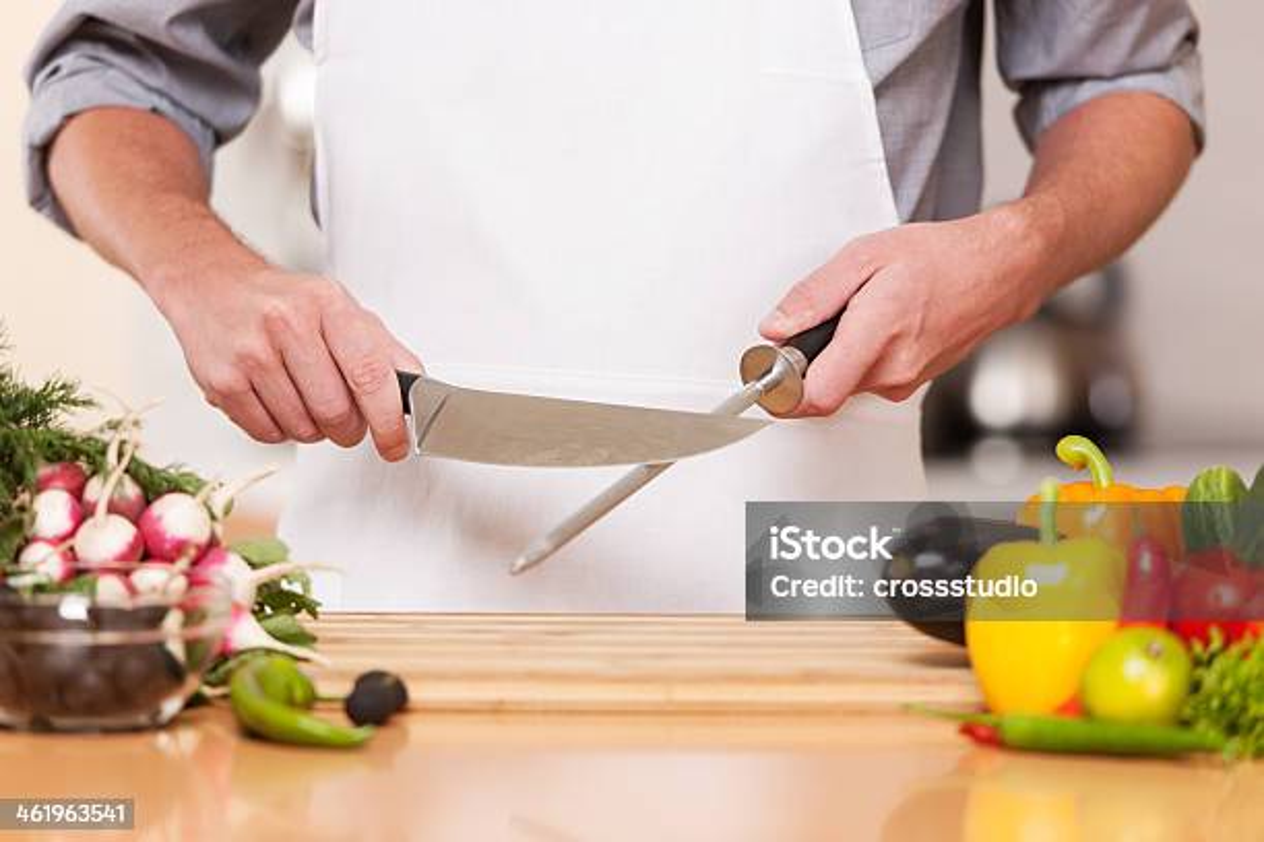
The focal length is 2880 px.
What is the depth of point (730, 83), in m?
1.749
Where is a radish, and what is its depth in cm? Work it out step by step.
Position in the image: (188, 519)
Edges: (145, 547), (273, 469)
Size in the image = √((273 − 145)² + (547 − 469)²) = 150 px
Real size ≈ 7.2 cm
Depth = focal length × real size / size in the image = 2880 × 7.2 / 150 = 138.2 cm
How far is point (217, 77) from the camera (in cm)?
190.8
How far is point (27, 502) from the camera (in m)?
1.369
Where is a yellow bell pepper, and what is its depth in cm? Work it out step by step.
Position in the image: (1046, 620)
Edges: (1004, 713), (1056, 483)
Size in the image = √((1056 − 1004)² + (713 − 483)²) = 236 px
Real size ≈ 11.1 cm
Depth = focal length × real size / size in the image = 2880 × 11.1 / 236 = 135.5 cm
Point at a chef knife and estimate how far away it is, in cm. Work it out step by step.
Position in the image: (554, 430)
Edges: (409, 417), (765, 426)
Size in the image = √((765 − 409)² + (426 − 417)²) = 356 px
Real size ≈ 18.8 cm
Depth = focal length × real size / size in the image = 2880 × 18.8 / 356 = 152.1 cm
